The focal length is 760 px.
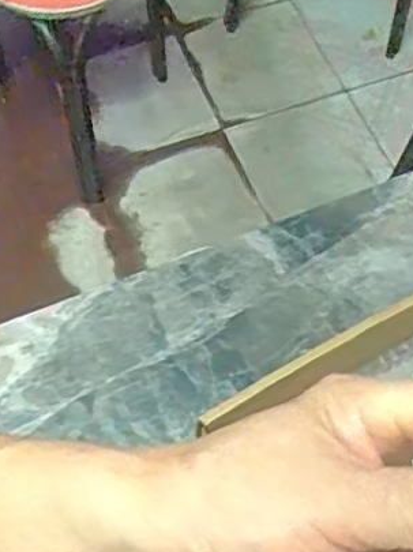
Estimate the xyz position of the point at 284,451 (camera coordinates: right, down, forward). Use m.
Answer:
(0.024, 0.055, 0.239)

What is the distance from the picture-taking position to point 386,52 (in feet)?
5.552

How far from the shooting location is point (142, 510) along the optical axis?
0.244 m

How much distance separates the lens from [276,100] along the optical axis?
165.6 cm

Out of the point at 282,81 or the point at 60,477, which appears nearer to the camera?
the point at 60,477

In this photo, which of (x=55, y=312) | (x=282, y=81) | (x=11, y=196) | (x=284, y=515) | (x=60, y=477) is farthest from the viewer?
(x=282, y=81)

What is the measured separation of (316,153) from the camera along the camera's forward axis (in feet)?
5.271

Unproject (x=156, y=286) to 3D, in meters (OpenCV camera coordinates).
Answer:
(-0.043, 0.009, 0.646)

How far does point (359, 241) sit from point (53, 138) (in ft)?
3.276

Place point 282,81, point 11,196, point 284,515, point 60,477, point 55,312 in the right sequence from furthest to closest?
point 282,81 → point 11,196 → point 55,312 → point 60,477 → point 284,515

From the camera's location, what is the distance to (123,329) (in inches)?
25.11

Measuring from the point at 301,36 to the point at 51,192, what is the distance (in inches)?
26.16

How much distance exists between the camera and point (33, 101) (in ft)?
5.044

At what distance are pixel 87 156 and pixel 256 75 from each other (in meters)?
0.423

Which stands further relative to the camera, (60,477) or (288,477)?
(60,477)

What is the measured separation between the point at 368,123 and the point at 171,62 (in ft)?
1.480

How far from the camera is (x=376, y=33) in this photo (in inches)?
67.39

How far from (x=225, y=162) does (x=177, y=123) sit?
15.9cm

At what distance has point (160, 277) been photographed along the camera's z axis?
651 millimetres

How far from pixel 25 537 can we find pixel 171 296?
15.36 inches

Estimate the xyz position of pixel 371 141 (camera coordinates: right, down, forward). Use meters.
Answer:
(0.348, -0.285, 1.598)

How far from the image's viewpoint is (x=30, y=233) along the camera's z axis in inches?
58.45

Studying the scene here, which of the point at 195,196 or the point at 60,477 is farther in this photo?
the point at 195,196
